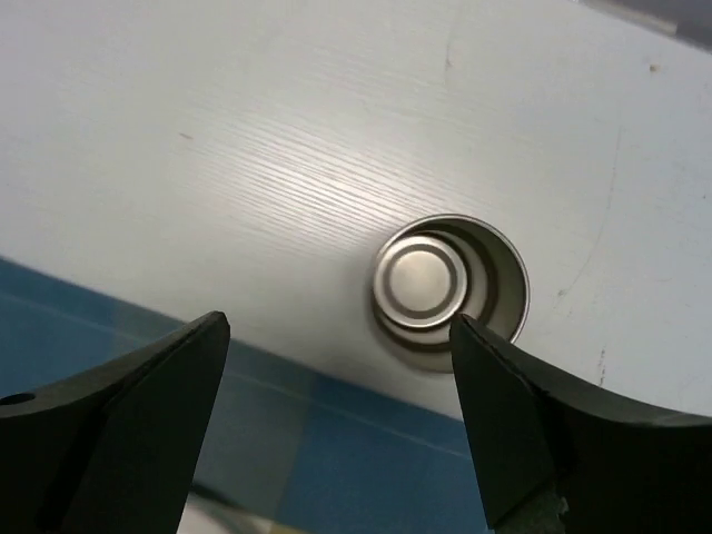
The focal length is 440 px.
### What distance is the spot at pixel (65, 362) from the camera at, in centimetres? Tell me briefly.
About 29.3 cm from the camera.

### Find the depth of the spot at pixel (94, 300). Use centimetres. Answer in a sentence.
It's roughly 29.1 cm from the lens.

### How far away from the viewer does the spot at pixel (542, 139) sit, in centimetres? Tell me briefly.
29.3 cm from the camera.

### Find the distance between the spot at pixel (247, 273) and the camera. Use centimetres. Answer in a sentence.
It's 29.1 cm away.

